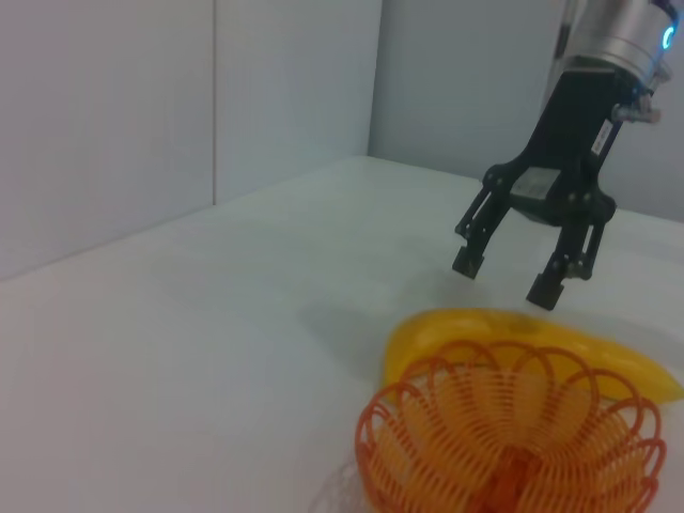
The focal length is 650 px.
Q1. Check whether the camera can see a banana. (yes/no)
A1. yes

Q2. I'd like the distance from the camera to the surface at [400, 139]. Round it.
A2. 105 centimeters

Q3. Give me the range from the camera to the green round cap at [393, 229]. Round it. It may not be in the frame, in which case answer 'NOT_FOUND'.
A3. NOT_FOUND

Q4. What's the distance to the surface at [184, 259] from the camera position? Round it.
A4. 61 centimeters

